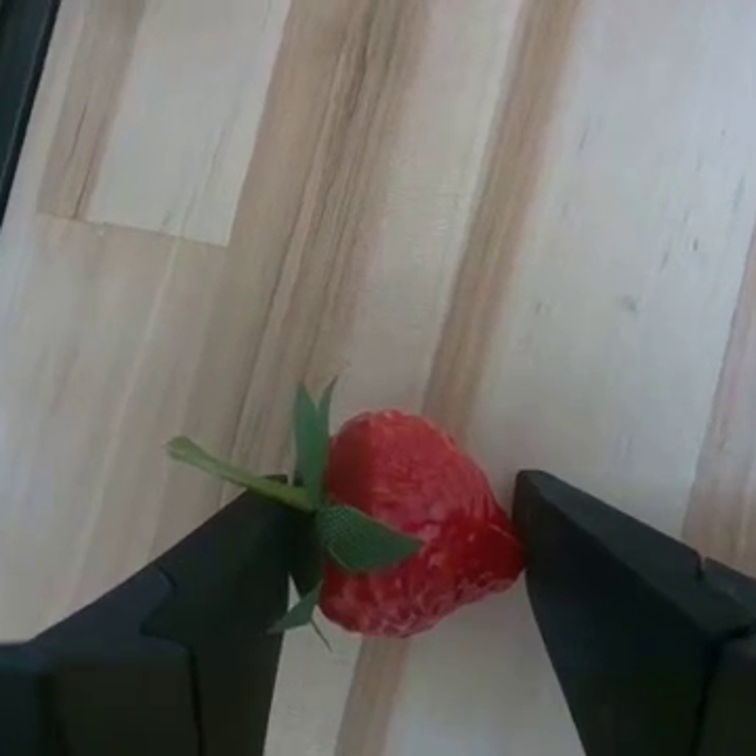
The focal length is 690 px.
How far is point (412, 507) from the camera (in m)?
0.10
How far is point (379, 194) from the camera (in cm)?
11.6
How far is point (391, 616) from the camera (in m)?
0.10
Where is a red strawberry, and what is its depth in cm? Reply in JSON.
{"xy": [406, 475], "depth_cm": 9.9}
